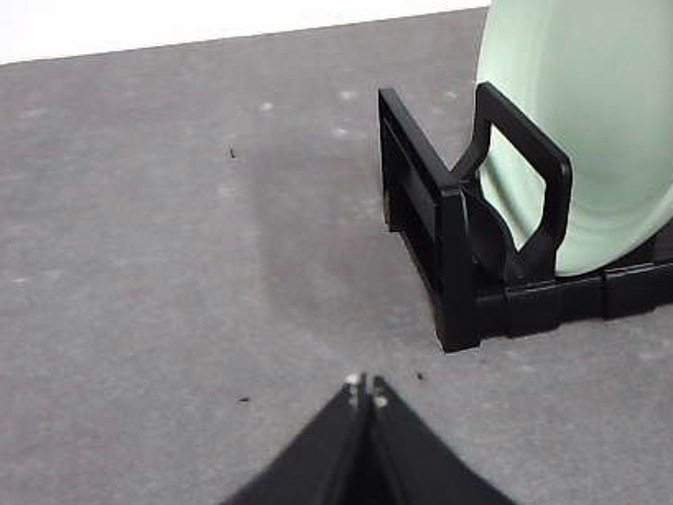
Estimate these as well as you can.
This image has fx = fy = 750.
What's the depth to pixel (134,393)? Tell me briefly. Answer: 32.2 centimeters or so.
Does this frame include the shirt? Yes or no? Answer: no
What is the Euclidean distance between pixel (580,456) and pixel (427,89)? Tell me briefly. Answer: roughly 38.1 centimeters
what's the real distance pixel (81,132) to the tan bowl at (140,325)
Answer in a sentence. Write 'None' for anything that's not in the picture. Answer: None
